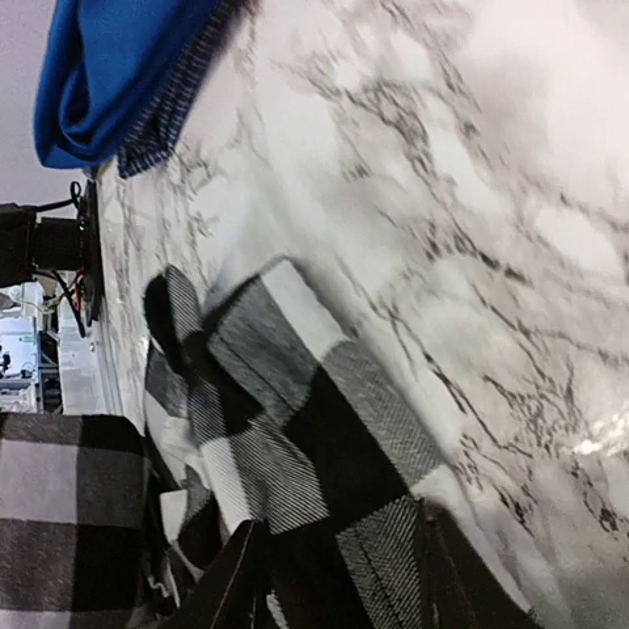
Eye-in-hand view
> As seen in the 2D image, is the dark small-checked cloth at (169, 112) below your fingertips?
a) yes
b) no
b) no
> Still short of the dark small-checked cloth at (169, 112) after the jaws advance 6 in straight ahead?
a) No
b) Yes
b) Yes
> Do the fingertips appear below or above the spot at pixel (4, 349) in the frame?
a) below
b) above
a) below
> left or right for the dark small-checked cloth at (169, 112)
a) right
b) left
b) left
